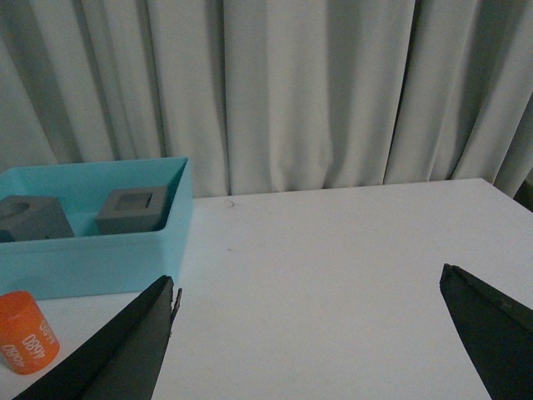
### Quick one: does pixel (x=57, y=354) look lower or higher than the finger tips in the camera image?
In the camera image, pixel (x=57, y=354) appears lower than the finger tips.

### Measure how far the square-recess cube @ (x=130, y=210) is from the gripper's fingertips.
Around 439 mm to the square-recess cube @ (x=130, y=210).

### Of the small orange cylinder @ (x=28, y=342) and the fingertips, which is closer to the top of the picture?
The fingertips are closer to the top edge than the small orange cylinder @ (x=28, y=342).

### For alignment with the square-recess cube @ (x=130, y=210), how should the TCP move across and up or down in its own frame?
The sideways and vertical offset from the gripper's axis to the square-recess cube @ (x=130, y=210) is 210 mm left and 182 mm down.

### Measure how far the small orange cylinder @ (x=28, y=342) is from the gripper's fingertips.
Around 373 mm to the small orange cylinder @ (x=28, y=342).

